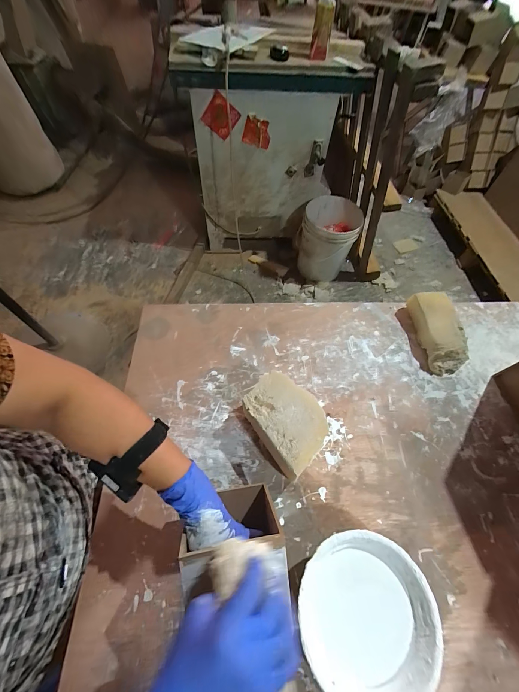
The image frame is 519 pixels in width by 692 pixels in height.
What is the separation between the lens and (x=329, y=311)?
628 mm

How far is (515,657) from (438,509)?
177 mm

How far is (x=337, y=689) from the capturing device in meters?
0.308

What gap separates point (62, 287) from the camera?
1.552 m

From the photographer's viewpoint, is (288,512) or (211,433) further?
(211,433)

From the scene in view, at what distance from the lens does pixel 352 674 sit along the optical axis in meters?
0.320

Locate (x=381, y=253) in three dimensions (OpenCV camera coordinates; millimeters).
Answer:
(792, -600, 1775)

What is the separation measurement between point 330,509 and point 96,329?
143.5 centimetres

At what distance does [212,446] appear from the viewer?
0.476m

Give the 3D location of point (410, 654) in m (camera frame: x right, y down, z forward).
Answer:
(0.186, 0.382, 0.338)

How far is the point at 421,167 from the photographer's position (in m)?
1.799

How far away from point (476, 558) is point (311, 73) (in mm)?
1601

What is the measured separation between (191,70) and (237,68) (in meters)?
0.275

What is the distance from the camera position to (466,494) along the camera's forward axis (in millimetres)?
464

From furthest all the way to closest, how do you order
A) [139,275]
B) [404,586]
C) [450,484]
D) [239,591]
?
[139,275]
[450,484]
[404,586]
[239,591]

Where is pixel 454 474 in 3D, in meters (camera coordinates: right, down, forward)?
(0.341, 0.224, 0.478)

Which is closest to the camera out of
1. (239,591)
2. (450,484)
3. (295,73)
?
(239,591)

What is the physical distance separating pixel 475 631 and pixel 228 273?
1.602 metres

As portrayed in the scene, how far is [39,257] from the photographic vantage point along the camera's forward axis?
62.76 inches

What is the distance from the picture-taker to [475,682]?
35.4 centimetres

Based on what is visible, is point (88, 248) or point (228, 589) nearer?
point (228, 589)

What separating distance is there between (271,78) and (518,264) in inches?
64.48

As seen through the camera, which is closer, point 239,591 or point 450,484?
point 239,591
